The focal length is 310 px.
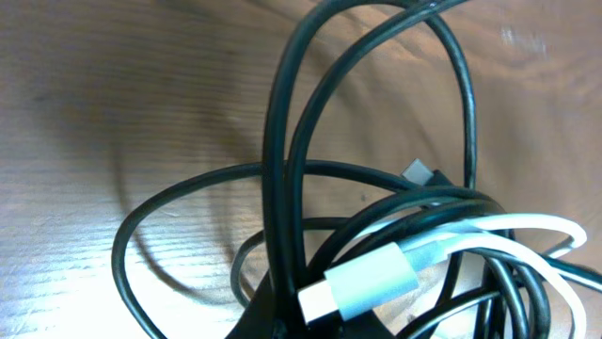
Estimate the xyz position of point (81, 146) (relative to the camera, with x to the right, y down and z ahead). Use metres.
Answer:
(-0.103, -0.011, 0.140)

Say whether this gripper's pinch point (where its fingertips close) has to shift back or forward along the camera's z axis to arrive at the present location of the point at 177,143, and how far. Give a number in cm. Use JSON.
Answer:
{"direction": "forward", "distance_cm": 6.4}

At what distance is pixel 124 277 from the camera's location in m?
0.148

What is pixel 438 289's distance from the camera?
0.883 feet

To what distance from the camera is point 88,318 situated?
14.7 cm

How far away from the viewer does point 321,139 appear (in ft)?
0.657

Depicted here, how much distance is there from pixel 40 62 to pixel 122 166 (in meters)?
0.054

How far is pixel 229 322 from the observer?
0.181 meters

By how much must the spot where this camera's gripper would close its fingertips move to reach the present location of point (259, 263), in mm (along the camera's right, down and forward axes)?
(-26, 23, 92)

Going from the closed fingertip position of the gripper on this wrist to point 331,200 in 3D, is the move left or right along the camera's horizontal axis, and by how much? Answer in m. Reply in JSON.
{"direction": "right", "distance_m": 0.020}

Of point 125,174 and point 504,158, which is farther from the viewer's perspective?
point 504,158

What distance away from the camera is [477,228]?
8.3 centimetres

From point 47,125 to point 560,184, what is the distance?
48.1 centimetres

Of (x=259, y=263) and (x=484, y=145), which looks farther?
(x=484, y=145)

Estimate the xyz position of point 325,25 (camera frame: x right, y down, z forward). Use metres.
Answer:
(0.015, -0.092, 0.195)

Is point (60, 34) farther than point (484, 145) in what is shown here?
No

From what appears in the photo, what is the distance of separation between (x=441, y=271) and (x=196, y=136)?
0.770ft

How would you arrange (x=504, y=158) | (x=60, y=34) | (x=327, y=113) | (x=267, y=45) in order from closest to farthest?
1. (x=60, y=34)
2. (x=267, y=45)
3. (x=327, y=113)
4. (x=504, y=158)

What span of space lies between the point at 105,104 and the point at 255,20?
0.091 m

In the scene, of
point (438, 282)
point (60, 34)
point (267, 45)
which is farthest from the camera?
point (438, 282)

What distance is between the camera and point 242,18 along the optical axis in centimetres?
17.0

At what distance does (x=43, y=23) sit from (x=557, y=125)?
0.459 metres

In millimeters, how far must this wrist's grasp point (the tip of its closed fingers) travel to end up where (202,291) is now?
101

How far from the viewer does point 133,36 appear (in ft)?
0.480

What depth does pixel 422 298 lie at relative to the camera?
0.854 ft

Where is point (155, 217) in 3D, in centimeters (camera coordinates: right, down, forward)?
(-7.6, 2.4, 15.8)
